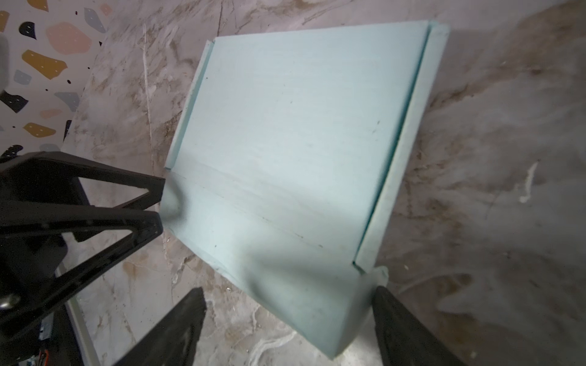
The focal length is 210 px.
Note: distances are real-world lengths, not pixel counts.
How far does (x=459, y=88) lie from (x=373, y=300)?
114 mm

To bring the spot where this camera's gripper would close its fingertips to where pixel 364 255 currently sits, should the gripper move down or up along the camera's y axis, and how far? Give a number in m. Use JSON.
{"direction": "up", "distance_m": 0.022}

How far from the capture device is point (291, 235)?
0.10 metres

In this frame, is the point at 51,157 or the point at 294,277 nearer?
the point at 294,277

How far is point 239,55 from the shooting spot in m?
0.14

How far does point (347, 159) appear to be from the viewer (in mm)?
92

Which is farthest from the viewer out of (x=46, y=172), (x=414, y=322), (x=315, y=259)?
(x=46, y=172)

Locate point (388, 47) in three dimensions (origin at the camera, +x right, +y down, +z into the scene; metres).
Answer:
(0.045, -0.056, 0.092)

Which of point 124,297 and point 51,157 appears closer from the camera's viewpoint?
point 51,157

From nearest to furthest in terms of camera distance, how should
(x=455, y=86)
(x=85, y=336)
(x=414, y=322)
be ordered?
(x=414, y=322)
(x=455, y=86)
(x=85, y=336)

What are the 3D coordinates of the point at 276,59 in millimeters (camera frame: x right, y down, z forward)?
(-7, -68, 123)

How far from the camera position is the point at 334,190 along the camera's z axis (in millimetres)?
93

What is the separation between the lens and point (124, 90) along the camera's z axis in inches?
12.28

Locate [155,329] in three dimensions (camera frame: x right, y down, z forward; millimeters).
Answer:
(-45, 47, 69)

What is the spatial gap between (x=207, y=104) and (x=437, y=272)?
169 mm

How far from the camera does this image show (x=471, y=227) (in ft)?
0.33

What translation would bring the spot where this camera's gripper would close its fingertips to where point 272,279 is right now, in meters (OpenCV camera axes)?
(-0.007, -0.004, 0.008)

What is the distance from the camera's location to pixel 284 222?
4.01 inches

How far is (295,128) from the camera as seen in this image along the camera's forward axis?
0.11m

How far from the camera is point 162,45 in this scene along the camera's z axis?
28.0cm

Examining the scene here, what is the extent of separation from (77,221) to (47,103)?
51.7cm

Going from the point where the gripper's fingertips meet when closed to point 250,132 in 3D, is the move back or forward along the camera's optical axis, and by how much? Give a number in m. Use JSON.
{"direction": "forward", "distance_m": 0.028}

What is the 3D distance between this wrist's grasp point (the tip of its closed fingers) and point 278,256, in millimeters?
17

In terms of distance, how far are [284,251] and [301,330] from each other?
0.107ft

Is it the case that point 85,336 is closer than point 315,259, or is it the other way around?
point 315,259

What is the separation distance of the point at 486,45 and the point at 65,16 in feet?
2.13

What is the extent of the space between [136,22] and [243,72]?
0.34 metres
